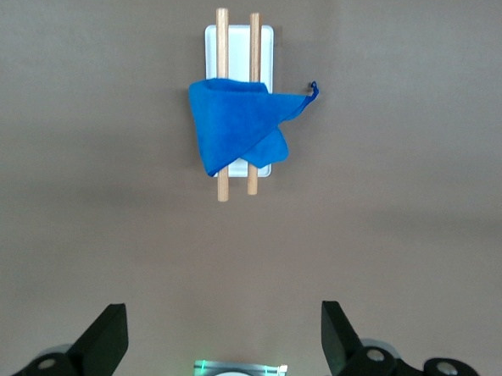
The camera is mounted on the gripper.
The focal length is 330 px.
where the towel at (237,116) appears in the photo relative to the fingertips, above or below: above
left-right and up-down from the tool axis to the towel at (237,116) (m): left: 0.001, up: 0.125
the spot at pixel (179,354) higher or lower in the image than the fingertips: lower
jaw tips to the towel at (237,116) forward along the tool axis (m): 0.259
